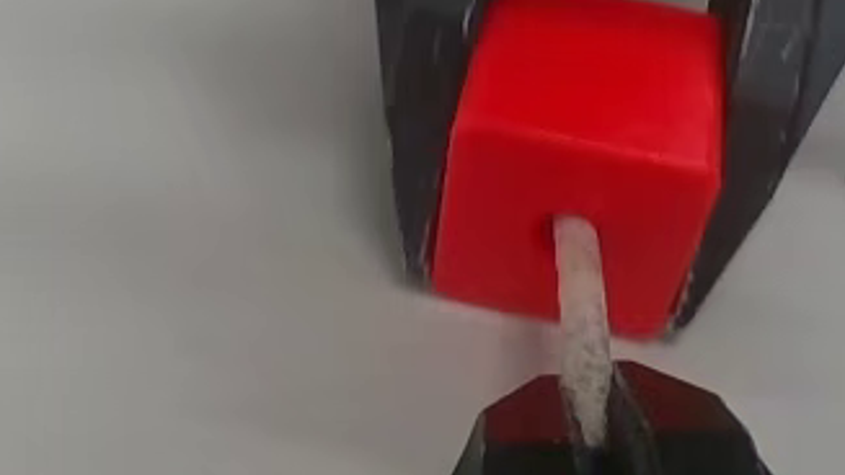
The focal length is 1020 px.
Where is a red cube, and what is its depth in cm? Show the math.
Pixel: (587, 120)
Opposite edges: (452, 130), (720, 185)
Apparent size = √((720 - 452)² + (185 - 130)²) = 274 px
Real size ≈ 2.8 cm
Distance = focal length · real size / apparent size = 1020 · 2.8 / 274 = 10.4 cm
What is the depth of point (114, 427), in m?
0.103
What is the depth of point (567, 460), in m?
0.073
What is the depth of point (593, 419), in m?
0.086
